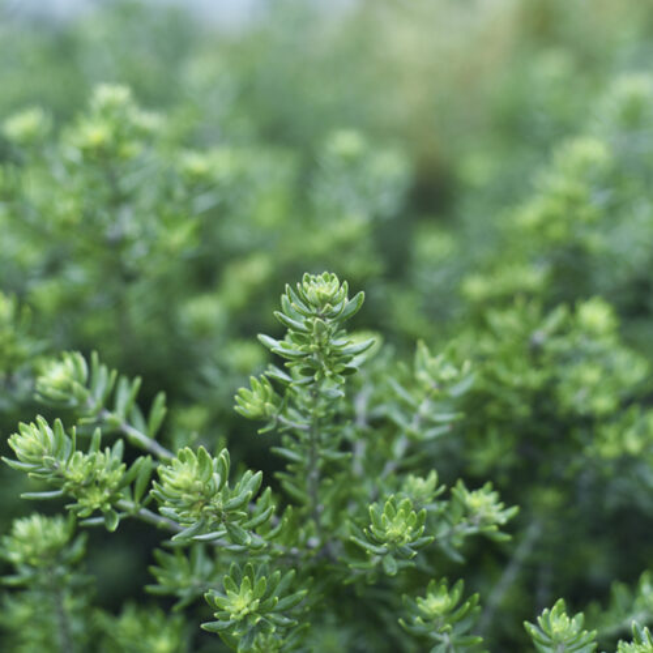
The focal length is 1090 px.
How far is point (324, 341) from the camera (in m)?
0.266
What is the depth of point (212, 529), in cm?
27.5
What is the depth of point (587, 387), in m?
0.342
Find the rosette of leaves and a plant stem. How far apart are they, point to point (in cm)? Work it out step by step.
Rosette of leaves: at (212, 499), depth ≈ 26.5 cm
Plant stem: at (315, 464), depth ≈ 29.1 cm
Gap across the image ≈ 2.5 cm
Depth gap = 29.1 - 26.5 = 2.6 cm
Straight-line distance = √(gap across the image² + depth gap²) = √(2.5² + 2.6²) = 3.6 cm
